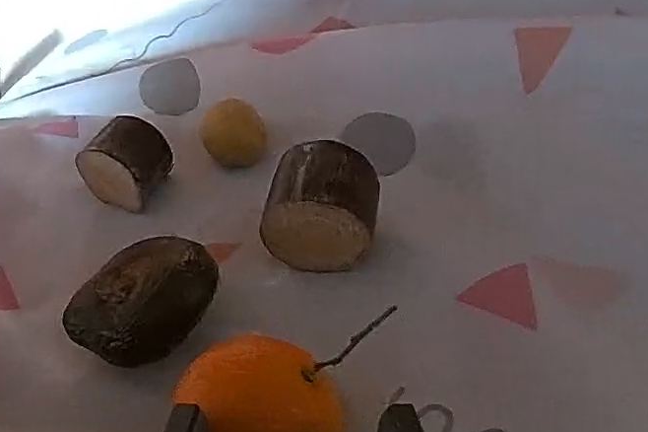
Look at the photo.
(1) Any idea how wide the small yellow fruit @ x=231, y=128 is?
1: 14 mm 2: 44 mm 3: 8 mm 4: 24 mm
Solution: 4: 24 mm
(2) For my depth test, please say which of the orange @ x=275, y=417 and the small yellow fruit @ x=231, y=128 is the farther object.
1: the small yellow fruit 2: the orange
Solution: 1: the small yellow fruit
